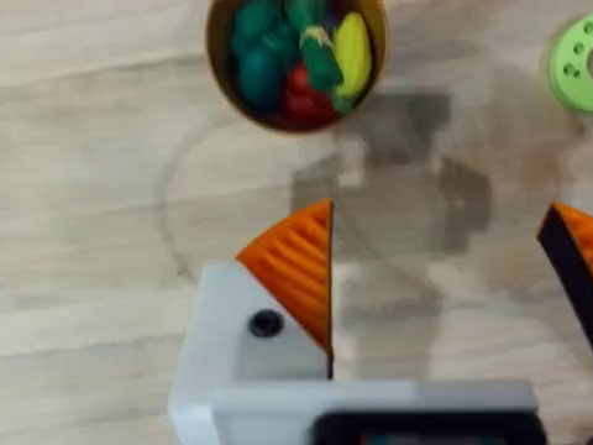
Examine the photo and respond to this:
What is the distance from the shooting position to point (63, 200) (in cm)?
47.9

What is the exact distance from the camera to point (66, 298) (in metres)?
0.47

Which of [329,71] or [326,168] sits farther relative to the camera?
[326,168]

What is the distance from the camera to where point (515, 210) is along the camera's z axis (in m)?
0.43

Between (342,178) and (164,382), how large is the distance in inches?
10.80

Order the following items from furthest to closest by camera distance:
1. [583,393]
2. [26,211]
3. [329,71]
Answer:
[26,211], [583,393], [329,71]

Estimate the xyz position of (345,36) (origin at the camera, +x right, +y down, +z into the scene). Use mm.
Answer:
(39, -149, 360)

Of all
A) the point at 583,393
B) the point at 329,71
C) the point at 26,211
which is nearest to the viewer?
the point at 329,71

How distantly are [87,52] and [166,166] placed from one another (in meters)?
0.14

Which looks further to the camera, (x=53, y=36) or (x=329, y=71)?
(x=53, y=36)

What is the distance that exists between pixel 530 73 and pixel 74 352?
0.54 m

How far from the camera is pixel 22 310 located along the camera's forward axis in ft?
1.57

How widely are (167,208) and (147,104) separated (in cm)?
10.9

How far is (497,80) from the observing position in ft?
1.44

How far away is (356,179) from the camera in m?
0.45

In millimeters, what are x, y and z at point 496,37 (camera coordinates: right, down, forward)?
(199, -184, 440)

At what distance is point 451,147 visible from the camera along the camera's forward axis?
1.450ft

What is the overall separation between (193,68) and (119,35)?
86 mm

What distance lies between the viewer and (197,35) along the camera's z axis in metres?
0.47

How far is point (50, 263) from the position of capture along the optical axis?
478 millimetres

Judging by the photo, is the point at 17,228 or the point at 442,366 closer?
the point at 442,366

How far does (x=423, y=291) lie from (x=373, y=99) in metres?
0.20

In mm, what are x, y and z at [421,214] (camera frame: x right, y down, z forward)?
(126, -8, 443)
